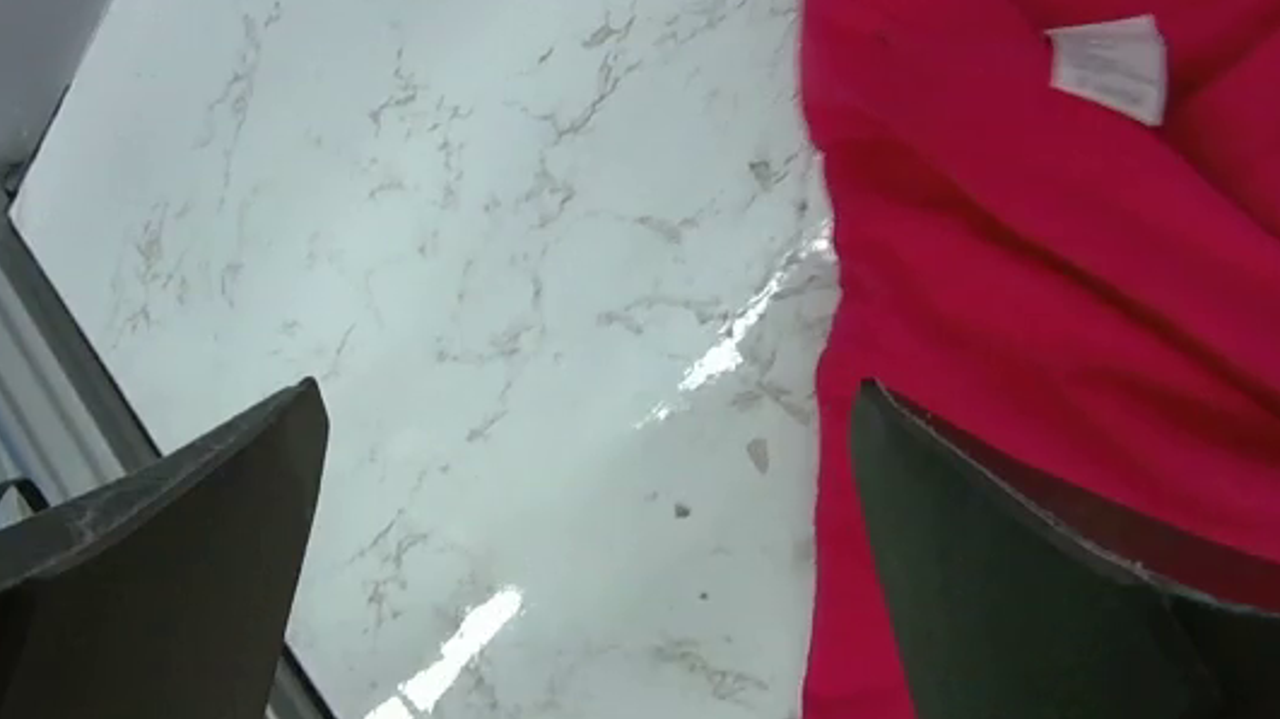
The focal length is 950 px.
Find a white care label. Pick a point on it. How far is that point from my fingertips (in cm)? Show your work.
Where the fingertips would meet: pixel (583, 409), depth ≈ 14.9 cm
White care label: pixel (1112, 63), depth ≈ 22.3 cm
Ahead = object depth − fingertip depth = 22.3 − 14.9 = 7.4 cm
Right of the fingertips ≈ 12.5 cm
Down from the fingertips ≈ -7.2 cm
Straight-line distance = √(ahead² + right² + down²) = √(7.4² + 12.5² + (-7.2)²) = 16.2 cm
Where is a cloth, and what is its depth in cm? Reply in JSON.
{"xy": [1126, 300], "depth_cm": 22.4}
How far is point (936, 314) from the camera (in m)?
0.243
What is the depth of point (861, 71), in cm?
24.3
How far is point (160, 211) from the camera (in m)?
0.421
